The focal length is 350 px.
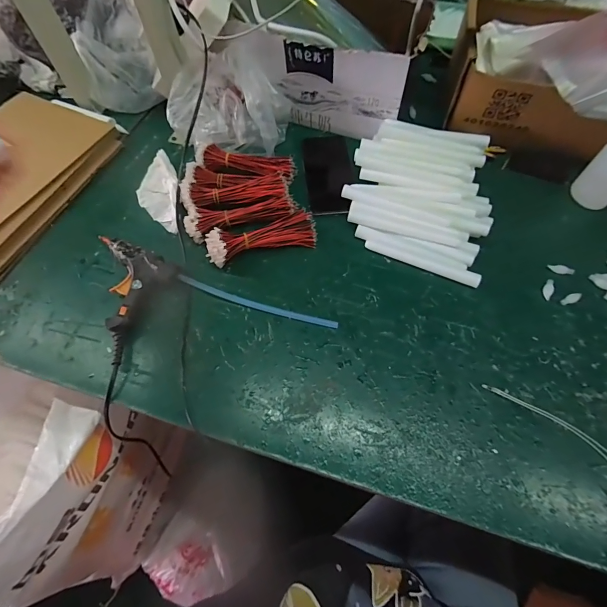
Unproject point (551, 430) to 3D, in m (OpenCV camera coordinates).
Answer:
(0.257, 0.131, 0.362)

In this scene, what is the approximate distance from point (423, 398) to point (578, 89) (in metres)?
0.438

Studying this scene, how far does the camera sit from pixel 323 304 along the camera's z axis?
1.446 feet

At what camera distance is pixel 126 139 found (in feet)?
1.912

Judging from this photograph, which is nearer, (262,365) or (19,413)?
(262,365)

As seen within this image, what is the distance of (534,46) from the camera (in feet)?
1.551

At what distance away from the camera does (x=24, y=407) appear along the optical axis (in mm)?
636

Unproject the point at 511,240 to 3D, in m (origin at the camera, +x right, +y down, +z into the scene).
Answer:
(0.289, -0.087, 0.481)

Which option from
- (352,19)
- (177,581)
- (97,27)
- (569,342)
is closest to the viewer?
(569,342)

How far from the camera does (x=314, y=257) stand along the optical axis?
475mm

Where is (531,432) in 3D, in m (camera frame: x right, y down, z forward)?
(0.240, 0.135, 0.368)

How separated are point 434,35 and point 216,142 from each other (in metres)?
0.498

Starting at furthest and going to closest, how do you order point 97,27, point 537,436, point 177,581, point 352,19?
point 177,581 > point 97,27 > point 352,19 > point 537,436

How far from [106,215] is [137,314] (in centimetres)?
18.1

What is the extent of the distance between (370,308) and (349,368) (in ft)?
0.268

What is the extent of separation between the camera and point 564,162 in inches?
20.23

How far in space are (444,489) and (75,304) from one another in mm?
470

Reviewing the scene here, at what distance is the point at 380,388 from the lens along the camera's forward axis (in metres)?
0.394

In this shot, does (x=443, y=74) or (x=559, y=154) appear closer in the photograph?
(x=559, y=154)

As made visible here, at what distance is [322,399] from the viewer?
39.2 cm

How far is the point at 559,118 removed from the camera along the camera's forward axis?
467 millimetres

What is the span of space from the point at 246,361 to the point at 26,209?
37.5 centimetres

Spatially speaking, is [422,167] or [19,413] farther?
[19,413]
